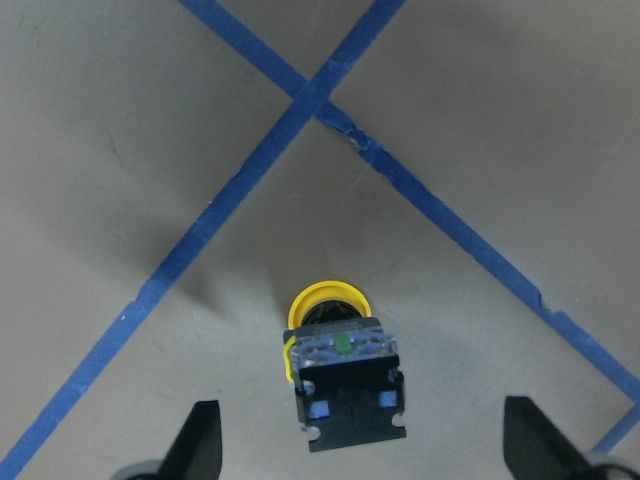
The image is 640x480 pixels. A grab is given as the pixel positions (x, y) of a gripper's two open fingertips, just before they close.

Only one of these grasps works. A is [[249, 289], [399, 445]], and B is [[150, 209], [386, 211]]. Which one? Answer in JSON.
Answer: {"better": "A", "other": "misses"}

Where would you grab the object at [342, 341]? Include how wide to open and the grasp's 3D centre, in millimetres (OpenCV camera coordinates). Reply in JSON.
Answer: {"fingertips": [[262, 372], [413, 358]], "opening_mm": 58, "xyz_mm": [6, 48, 178]}

